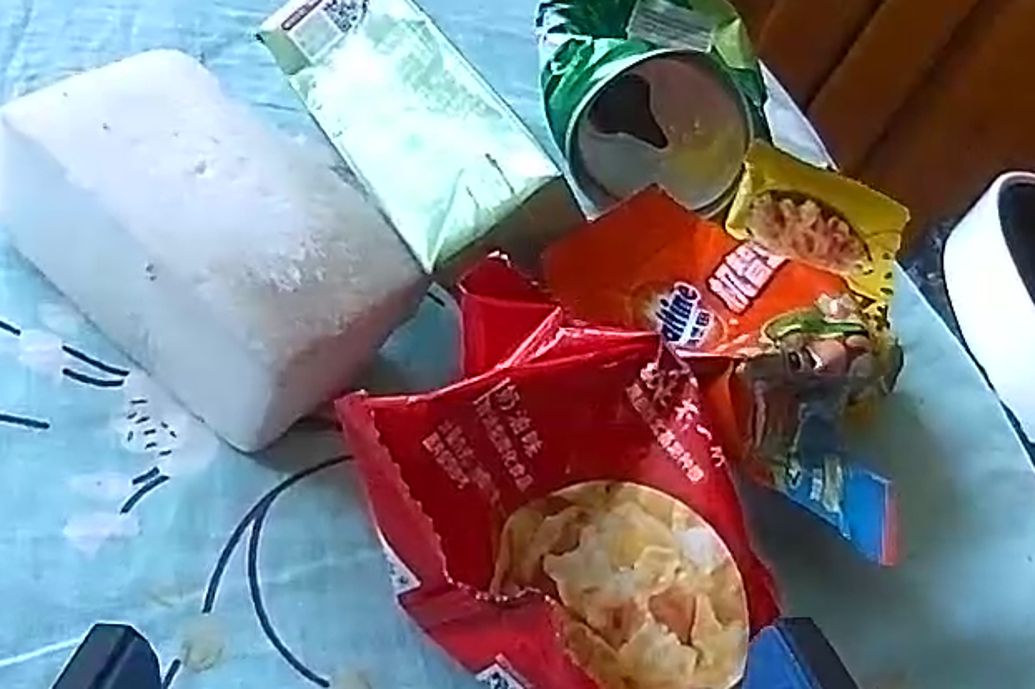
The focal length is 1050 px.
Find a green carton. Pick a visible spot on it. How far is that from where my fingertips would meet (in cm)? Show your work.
Where the fingertips would meet: pixel (447, 641), depth ≈ 13.1 cm
Green carton: pixel (418, 115), depth ≈ 22.5 cm
Forward = object depth - fingertip depth = 22.5 - 13.1 = 9.4 cm
Right of the fingertips ≈ -0.6 cm
Down from the fingertips ≈ -9.0 cm
Straight-line distance = sqrt(forward^2 + right^2 + down^2) = sqrt(9.4^2 + (-0.6)^2 + (-9.0)^2) = 13.0 cm
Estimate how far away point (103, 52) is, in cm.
27.5
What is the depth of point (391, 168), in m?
0.223
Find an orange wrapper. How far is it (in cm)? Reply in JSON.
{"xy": [676, 298], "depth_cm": 22.6}
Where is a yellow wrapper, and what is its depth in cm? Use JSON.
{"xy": [817, 223], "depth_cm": 27.1}
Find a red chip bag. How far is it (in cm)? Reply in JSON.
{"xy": [576, 565], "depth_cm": 18.6}
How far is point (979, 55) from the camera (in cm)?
73.9
